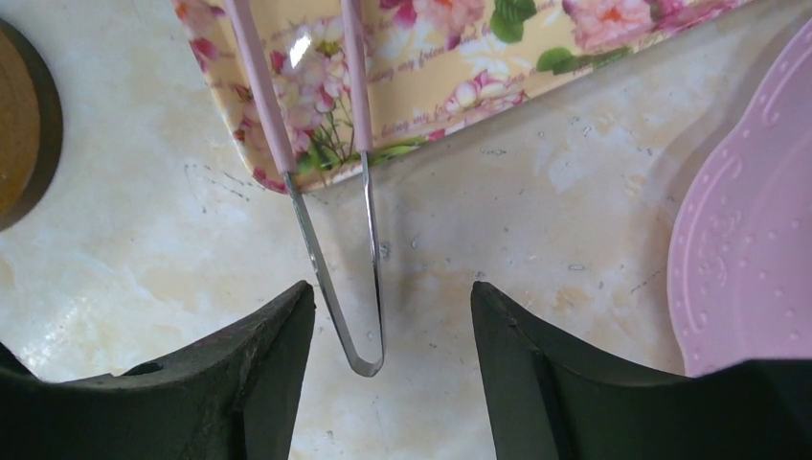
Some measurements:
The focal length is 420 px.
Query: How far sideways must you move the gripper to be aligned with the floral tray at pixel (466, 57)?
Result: 3 cm right
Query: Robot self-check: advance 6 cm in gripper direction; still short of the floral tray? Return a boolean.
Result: true
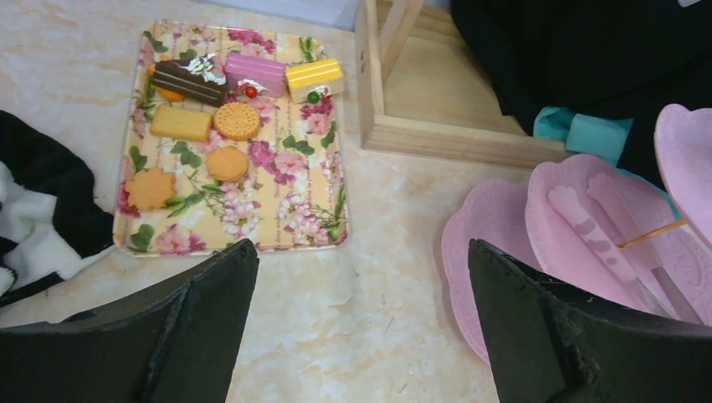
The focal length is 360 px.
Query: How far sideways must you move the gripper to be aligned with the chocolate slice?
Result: 17 cm left
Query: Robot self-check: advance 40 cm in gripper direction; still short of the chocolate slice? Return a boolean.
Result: false
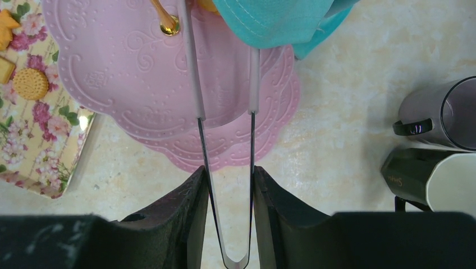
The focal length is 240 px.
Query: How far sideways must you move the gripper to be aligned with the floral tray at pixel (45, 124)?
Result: 30 cm left
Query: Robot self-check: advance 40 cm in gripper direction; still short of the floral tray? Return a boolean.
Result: false
